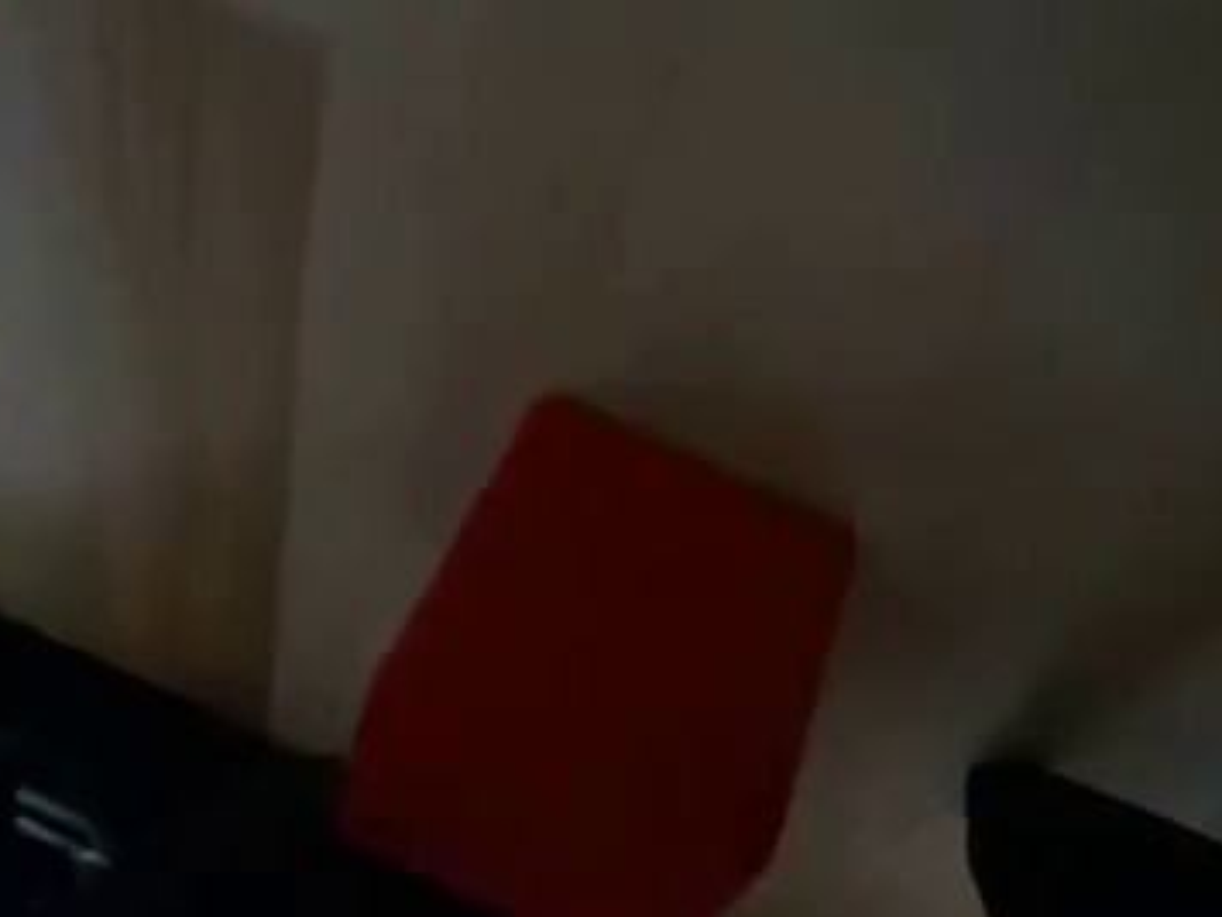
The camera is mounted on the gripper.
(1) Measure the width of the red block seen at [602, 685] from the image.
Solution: About 30 millimetres.
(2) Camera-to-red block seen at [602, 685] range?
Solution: About 79 millimetres.
